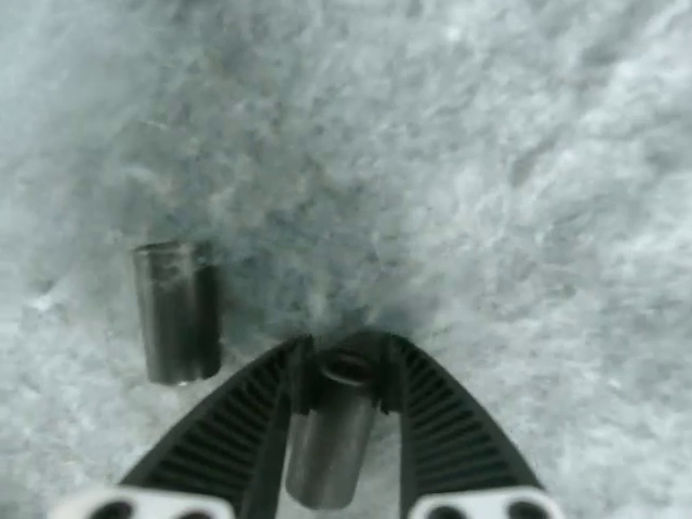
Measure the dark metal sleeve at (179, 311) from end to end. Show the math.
Actual size ≈ 3.3 cm
Edge pixels: (171, 242), (189, 381)
Size in the image = √((189 - 171)² + (381 - 242)²) = 140 px
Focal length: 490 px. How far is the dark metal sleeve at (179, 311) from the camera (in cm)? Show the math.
Depth = focal length × actual size / size in the image = 490 × 3.3 / 140 = 11.6 cm
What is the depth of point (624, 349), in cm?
11.0
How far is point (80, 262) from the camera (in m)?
0.136
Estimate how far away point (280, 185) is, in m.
0.120
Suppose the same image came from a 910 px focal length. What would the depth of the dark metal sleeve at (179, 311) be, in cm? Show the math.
Depth = focal length × actual size / size in the image = 910 × 3.3 / 140 = 21.4 cm
